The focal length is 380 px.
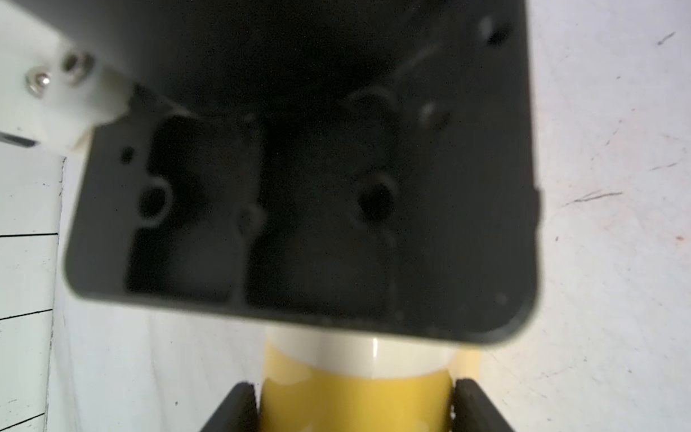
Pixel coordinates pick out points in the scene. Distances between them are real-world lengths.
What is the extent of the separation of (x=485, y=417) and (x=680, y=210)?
0.088m

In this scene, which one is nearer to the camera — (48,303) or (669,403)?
(669,403)

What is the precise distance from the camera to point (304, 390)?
78mm

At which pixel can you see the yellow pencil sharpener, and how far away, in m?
(355, 427), 0.077 m

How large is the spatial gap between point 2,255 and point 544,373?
332mm

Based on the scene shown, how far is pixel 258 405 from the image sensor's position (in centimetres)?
8.8

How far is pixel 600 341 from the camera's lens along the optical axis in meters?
0.126

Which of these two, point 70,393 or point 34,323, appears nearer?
point 70,393

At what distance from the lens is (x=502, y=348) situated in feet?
0.452

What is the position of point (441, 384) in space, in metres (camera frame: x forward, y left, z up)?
(0.085, -0.020, -0.033)

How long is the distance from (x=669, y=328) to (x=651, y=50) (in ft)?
0.260

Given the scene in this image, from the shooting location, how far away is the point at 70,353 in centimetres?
24.0

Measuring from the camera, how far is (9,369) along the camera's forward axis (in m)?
0.273

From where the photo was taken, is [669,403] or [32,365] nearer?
[669,403]

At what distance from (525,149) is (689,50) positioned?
11.8 centimetres

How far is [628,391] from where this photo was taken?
0.407 ft

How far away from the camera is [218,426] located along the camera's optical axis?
79mm

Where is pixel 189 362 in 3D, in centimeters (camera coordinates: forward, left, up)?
(19.7, 8.0, -6.9)
